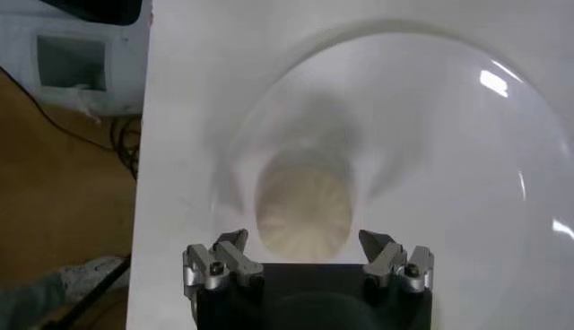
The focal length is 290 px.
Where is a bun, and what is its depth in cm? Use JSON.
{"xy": [303, 205], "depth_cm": 25.0}
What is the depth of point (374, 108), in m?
0.255
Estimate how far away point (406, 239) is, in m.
0.267
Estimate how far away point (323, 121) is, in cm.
25.3
